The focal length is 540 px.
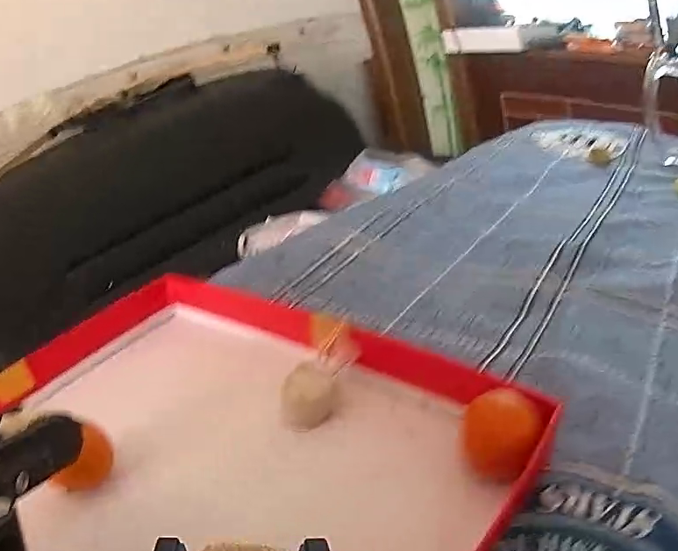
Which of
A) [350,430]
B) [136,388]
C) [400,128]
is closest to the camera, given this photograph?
[350,430]

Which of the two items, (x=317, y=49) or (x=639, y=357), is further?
(x=317, y=49)

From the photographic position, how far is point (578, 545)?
166 millimetres

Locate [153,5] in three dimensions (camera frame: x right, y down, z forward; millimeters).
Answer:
(-426, -726, 1222)

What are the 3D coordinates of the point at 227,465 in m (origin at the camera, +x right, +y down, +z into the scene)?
(-0.048, 0.082, 0.220)

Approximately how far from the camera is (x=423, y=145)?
1.684 metres

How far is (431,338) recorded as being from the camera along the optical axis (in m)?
0.302

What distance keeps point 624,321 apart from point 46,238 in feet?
3.049

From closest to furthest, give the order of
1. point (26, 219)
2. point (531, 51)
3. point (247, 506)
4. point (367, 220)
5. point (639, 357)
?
1. point (247, 506)
2. point (639, 357)
3. point (367, 220)
4. point (26, 219)
5. point (531, 51)

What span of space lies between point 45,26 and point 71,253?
596 mm

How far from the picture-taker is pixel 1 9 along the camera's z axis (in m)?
0.948

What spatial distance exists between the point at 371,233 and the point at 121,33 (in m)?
1.087

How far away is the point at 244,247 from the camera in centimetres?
105.9

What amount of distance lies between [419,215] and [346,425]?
268mm

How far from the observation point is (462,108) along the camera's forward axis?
139.5cm

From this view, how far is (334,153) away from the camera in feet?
4.392

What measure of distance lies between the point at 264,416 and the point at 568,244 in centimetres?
26.8

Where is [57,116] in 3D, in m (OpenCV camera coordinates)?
(-0.614, -0.402, 1.093)

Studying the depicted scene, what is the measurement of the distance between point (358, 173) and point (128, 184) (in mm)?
460

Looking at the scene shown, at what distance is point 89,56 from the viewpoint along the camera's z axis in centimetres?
113.1

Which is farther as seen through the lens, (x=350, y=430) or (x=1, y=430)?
(x=350, y=430)

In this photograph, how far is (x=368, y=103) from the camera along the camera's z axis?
1.776m

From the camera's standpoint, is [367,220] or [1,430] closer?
[1,430]
